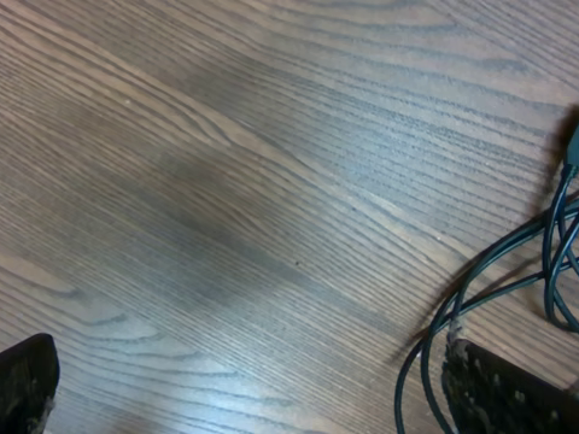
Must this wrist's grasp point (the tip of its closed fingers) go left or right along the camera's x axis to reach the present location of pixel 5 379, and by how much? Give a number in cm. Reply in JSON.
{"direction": "left", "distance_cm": 4.6}

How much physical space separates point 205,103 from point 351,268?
15.1cm

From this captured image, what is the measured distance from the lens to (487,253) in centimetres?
28.1

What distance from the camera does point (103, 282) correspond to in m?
0.275

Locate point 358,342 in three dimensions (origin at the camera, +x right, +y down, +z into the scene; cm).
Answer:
(5.0, 9.1, 28.9)

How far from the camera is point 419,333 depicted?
0.290m

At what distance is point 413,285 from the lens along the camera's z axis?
0.929ft

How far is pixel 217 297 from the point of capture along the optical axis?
0.918ft

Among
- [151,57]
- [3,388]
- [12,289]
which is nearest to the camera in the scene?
[3,388]

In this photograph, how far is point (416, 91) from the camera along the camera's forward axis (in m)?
0.261

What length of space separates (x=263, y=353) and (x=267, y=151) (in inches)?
5.79

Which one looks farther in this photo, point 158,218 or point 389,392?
point 389,392

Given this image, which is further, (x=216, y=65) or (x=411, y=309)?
(x=411, y=309)

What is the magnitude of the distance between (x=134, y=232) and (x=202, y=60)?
0.126 m

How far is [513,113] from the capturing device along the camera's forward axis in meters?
0.266

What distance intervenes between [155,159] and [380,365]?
0.719ft

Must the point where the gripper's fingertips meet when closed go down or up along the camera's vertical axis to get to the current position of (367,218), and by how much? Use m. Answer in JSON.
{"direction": "up", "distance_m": 0.033}

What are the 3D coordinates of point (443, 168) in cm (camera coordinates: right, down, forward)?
(10.2, -3.2, 27.0)

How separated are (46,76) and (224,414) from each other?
275 mm

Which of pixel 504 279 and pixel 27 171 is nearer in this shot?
pixel 27 171

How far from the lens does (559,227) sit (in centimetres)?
26.9

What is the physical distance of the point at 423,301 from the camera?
0.936ft

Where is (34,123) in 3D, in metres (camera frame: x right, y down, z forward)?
(-0.176, -0.065, 0.255)

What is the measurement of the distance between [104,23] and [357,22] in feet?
0.540

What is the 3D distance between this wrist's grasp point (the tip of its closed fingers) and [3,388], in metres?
0.052

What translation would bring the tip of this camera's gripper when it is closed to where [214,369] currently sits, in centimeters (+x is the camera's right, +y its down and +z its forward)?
(-4.7, 8.0, 19.4)

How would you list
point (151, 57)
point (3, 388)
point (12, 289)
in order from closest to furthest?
point (3, 388) < point (151, 57) < point (12, 289)
